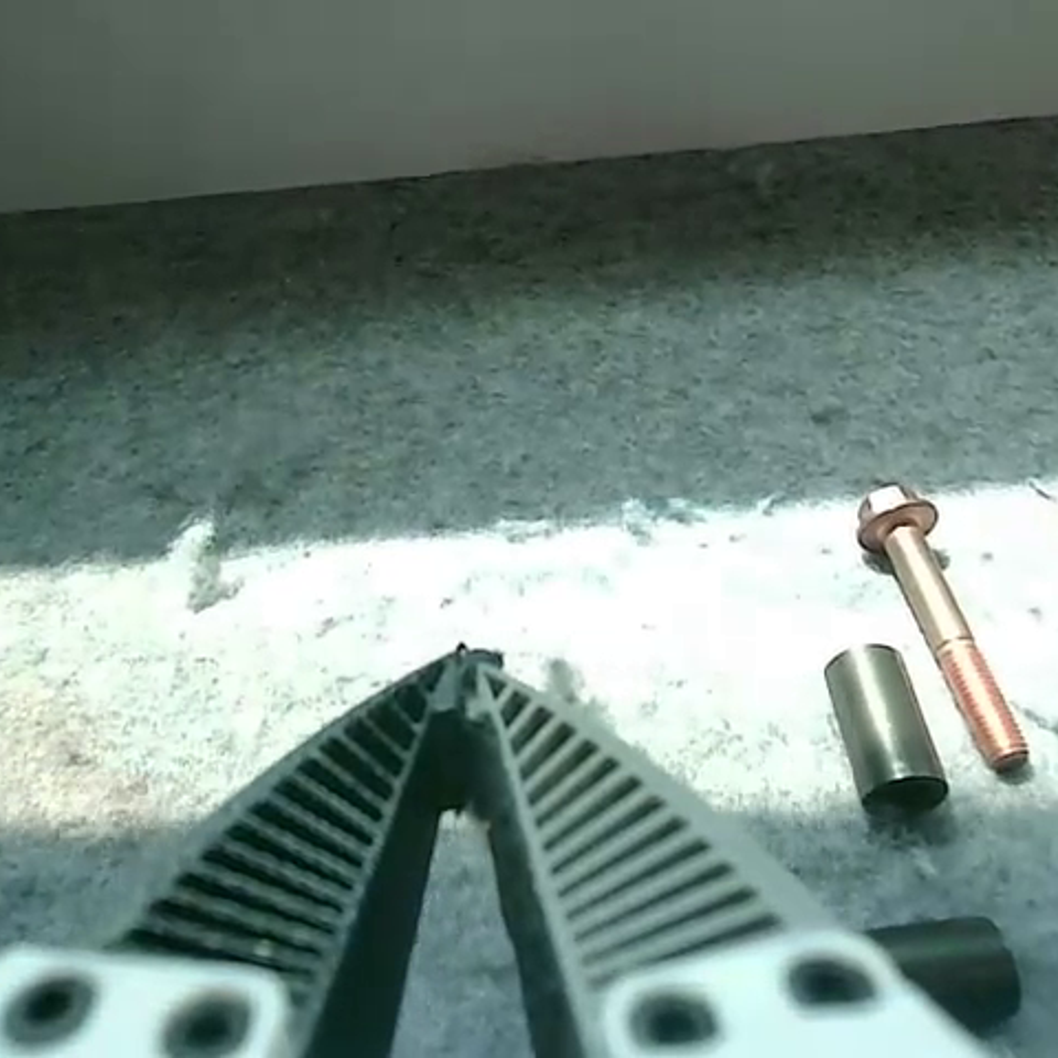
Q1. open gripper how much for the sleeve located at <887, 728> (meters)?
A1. The real-world width of the sleeve located at <887, 728> is close to 0.017m.

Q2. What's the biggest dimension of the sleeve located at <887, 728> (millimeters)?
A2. The longest side of the sleeve located at <887, 728> is approximately 36mm.

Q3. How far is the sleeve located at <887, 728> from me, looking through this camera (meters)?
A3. The depth of the sleeve located at <887, 728> is 0.211m.

